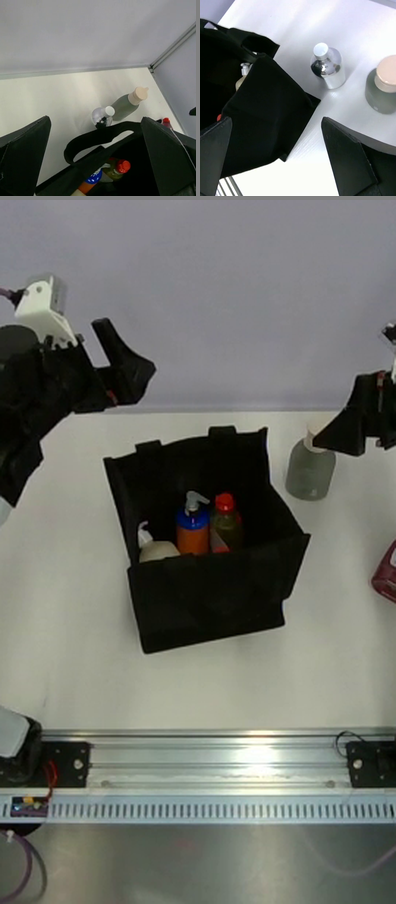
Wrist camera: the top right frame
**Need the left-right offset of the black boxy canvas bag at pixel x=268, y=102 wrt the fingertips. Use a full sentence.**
The sideways correction needed to align the end effector with the black boxy canvas bag at pixel x=268, y=102 is 1.3 cm to the left.

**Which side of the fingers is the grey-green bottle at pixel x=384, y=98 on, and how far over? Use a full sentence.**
Lining my fingers up with the grey-green bottle at pixel x=384, y=98 takes a sideways move of 19.8 cm to the right.

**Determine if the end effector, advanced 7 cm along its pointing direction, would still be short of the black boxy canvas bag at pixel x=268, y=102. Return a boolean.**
True

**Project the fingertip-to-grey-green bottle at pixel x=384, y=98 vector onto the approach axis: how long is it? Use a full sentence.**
Only counting the approach direction, the grey-green bottle at pixel x=384, y=98 is forward of the fingertip plane by 10.7 cm.

